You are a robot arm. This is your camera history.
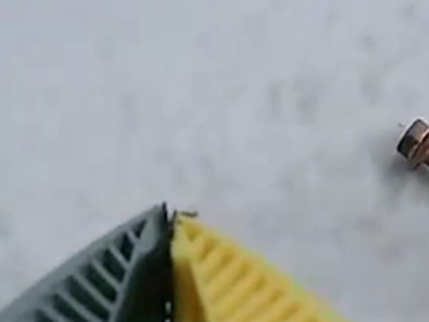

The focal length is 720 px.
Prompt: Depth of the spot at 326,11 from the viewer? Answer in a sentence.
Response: Its depth is about 11.2 inches.

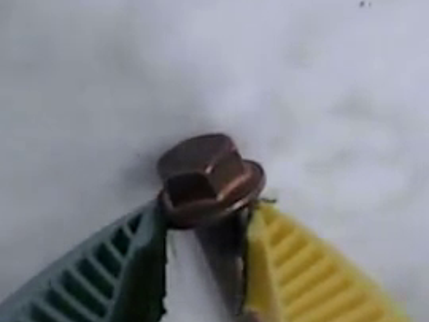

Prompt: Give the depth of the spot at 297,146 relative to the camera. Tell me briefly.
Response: Around 4.9 inches.

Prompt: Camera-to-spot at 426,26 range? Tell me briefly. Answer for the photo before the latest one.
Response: Roughly 11.0 inches.

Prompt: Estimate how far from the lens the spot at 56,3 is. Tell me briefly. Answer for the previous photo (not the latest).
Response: Roughly 11.5 inches.

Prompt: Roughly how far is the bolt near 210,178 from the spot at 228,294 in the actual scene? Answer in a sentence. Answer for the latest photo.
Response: That's roughly 1.1 inches.

